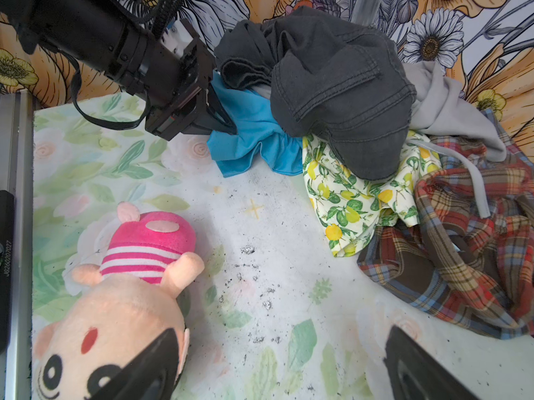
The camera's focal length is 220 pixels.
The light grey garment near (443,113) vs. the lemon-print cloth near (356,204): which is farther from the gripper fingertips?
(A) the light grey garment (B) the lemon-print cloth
(A) the light grey garment

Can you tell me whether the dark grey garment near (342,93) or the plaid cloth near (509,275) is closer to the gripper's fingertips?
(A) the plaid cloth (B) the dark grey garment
(B) the dark grey garment

